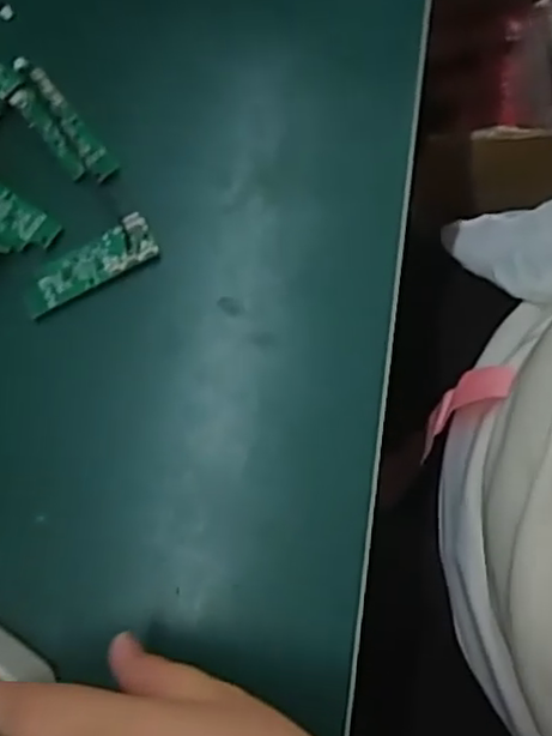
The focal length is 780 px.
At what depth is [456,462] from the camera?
42.4 centimetres

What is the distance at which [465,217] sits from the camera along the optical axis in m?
0.600

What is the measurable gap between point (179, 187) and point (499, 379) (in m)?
0.194

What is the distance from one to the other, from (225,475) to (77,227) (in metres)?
0.144

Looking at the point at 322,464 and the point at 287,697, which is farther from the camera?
the point at 322,464

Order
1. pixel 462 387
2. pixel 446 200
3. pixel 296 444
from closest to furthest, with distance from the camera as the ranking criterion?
pixel 296 444, pixel 462 387, pixel 446 200

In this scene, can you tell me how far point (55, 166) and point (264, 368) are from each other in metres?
0.153

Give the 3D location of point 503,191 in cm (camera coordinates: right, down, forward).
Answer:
(17.5, -13.7, 60.3)

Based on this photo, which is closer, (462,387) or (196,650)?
(196,650)

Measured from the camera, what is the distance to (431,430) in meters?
0.462

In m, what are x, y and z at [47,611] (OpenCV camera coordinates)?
(-0.103, 0.109, 0.355)

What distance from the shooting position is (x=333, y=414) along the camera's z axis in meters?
0.383

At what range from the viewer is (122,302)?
1.261 ft

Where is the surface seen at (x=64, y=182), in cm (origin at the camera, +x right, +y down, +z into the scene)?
(-10.9, -9.5, 39.5)

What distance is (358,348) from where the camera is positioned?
39.4 centimetres

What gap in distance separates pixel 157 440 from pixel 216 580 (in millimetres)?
69

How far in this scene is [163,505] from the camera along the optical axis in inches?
14.34

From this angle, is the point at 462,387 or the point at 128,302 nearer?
the point at 128,302

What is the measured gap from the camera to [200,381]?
0.374 meters

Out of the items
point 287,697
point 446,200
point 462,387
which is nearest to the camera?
point 287,697

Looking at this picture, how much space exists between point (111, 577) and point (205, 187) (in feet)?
0.634

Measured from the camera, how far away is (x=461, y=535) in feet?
1.366

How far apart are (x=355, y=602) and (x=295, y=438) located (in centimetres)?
7.7
